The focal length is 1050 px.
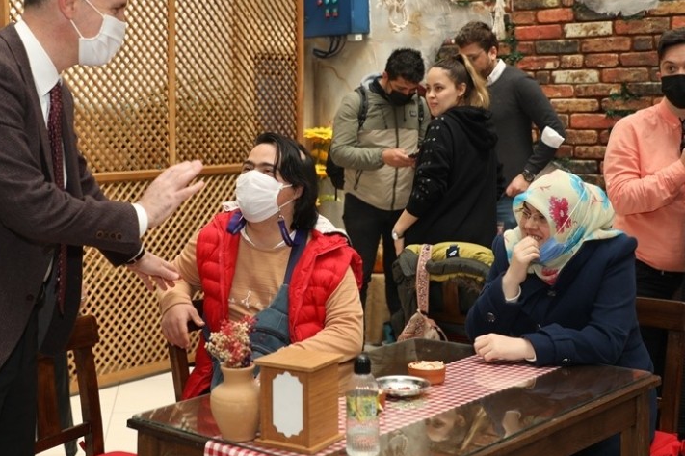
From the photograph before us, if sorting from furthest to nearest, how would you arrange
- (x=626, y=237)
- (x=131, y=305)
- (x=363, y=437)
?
(x=131, y=305) > (x=626, y=237) > (x=363, y=437)

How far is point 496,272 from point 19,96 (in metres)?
1.41

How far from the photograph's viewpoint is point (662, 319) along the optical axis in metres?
2.93

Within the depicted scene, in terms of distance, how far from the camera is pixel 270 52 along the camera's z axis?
233 inches

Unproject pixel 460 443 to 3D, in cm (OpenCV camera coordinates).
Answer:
(21, 39, 193)

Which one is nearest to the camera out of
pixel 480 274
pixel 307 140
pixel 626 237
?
pixel 626 237

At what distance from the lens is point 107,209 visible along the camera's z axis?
6.60ft

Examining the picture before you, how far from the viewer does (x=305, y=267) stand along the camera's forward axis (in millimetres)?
2787

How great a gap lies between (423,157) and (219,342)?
8.28 feet

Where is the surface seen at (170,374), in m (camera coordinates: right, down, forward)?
(-0.90, 0.76, 5.48)

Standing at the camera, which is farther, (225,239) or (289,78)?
(289,78)

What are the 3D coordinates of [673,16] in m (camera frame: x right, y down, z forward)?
(1.66, -1.06, 5.35)

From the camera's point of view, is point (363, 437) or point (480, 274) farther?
point (480, 274)

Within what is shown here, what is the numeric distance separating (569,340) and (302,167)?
34.2 inches

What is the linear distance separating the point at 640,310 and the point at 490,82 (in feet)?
7.07

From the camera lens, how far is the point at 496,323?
108 inches

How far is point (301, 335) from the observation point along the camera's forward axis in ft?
9.09

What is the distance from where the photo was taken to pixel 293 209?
2899 millimetres

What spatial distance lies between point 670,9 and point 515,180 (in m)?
1.30

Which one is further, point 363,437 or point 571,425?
point 571,425

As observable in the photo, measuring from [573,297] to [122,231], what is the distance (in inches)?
47.2

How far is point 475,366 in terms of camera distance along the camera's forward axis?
2.55m

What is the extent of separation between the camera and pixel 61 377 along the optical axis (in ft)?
11.9
